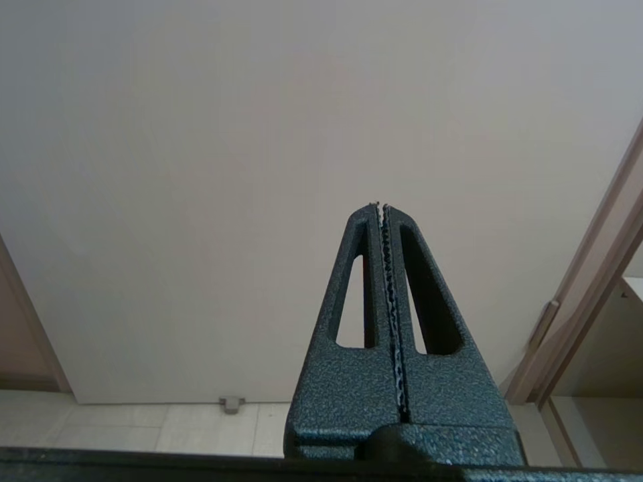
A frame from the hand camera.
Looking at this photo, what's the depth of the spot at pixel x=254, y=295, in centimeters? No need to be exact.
76 centimeters.
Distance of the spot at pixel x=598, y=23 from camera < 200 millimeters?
No.
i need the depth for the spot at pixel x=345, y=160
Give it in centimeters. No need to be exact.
60 centimeters.
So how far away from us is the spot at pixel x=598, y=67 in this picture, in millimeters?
518 millimeters.
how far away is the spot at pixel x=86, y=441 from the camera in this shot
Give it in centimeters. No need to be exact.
88 centimeters.
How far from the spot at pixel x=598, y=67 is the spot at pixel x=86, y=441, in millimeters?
1087 millimeters.
